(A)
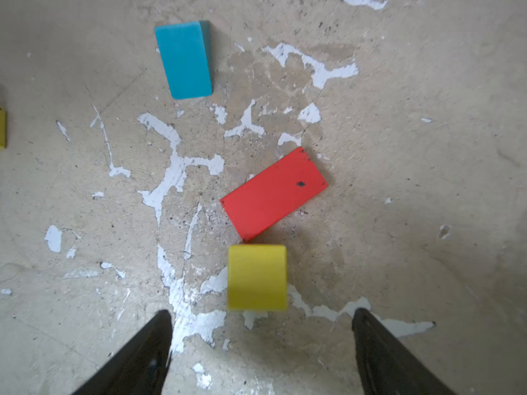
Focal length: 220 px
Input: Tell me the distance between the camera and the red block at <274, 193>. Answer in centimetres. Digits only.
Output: 13.3
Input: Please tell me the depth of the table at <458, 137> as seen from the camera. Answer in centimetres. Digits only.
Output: 14.9
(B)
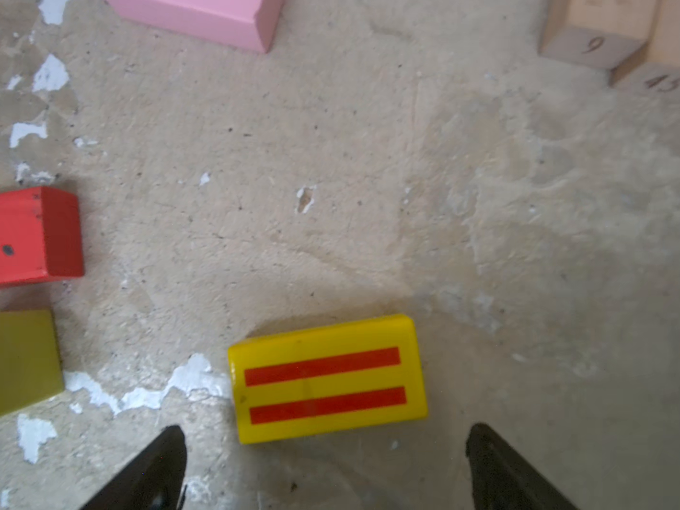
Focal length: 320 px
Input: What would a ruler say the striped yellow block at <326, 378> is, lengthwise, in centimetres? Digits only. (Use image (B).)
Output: 5.8
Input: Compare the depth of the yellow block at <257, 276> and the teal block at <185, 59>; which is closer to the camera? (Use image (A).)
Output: yellow block
